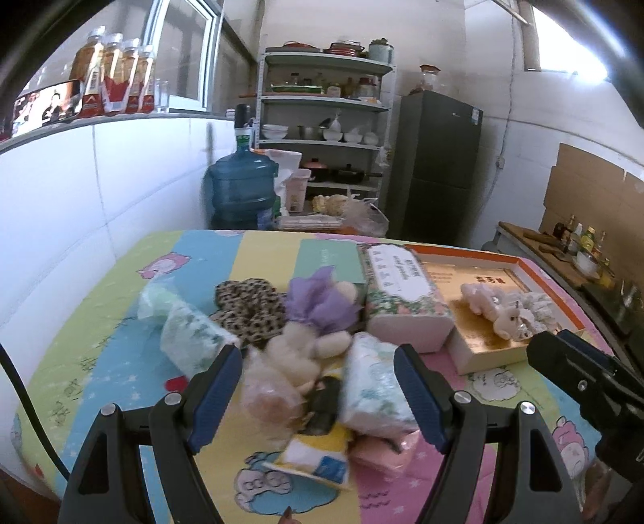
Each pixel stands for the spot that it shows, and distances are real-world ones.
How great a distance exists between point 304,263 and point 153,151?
52.3cm

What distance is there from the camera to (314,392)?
0.551 feet

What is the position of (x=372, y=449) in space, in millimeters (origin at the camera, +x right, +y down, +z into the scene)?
(37, 116, 140)

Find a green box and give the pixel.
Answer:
(325, 262)

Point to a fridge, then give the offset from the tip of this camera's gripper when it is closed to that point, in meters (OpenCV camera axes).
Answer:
(438, 169), offset (0.915, -0.896, 1.475)

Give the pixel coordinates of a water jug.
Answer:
(242, 190)

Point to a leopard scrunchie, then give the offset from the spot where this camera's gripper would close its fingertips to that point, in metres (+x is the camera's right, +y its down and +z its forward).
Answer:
(248, 308), offset (-0.074, -0.007, 0.117)

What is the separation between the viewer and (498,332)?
239 millimetres

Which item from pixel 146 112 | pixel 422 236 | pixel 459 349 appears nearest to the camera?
pixel 459 349

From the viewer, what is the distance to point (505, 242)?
3.263 feet

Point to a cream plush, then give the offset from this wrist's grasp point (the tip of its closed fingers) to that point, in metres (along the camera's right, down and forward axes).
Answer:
(298, 355), offset (-0.016, 0.022, 0.055)

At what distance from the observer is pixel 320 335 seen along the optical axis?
0.619ft

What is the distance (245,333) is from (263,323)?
0.019 meters

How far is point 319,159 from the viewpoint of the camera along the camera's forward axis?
1.915 meters

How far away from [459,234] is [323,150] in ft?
4.812

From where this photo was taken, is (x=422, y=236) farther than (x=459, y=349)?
Yes

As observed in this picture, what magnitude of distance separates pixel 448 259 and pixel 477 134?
178.9 cm

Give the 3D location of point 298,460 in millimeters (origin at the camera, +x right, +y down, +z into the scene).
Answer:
(-13, 110, 124)

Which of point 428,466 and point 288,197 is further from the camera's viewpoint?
point 288,197

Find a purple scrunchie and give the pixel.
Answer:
[322,302]

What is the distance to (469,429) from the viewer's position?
0.182 feet

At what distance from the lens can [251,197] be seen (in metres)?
0.884

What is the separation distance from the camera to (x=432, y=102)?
4.262ft
